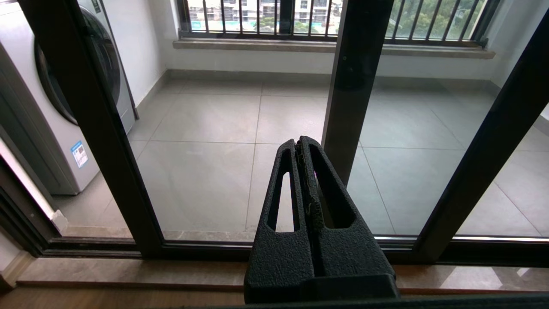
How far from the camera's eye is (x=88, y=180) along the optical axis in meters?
1.150

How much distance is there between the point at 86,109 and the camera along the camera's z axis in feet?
1.882

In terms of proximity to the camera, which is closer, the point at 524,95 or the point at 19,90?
the point at 524,95

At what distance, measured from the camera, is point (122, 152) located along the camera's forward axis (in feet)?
2.128

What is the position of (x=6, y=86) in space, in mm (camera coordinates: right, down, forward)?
(-832, -214, 834)

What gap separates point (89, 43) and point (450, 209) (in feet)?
3.132

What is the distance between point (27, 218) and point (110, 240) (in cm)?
24.5

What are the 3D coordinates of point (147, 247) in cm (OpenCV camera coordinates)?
(-42.0, 29.7, 88.5)

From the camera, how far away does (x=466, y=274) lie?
2.930 ft

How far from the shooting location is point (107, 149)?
0.641 meters

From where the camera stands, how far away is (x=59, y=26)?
469 millimetres

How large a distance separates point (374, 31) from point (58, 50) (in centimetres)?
57.8

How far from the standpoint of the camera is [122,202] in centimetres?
75.2

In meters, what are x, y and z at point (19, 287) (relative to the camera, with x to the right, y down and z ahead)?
(-0.806, 0.412, 0.851)

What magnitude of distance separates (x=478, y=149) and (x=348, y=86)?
36.7 cm

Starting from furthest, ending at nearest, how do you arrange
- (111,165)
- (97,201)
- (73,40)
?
(97,201) > (111,165) > (73,40)

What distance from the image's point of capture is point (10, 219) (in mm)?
822

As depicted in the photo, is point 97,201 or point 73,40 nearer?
point 73,40

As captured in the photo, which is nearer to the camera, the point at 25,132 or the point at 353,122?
the point at 353,122

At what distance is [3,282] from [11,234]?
0.138m

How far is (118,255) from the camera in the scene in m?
0.930

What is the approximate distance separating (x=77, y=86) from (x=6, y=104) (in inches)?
21.09

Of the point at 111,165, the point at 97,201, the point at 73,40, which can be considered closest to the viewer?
the point at 73,40
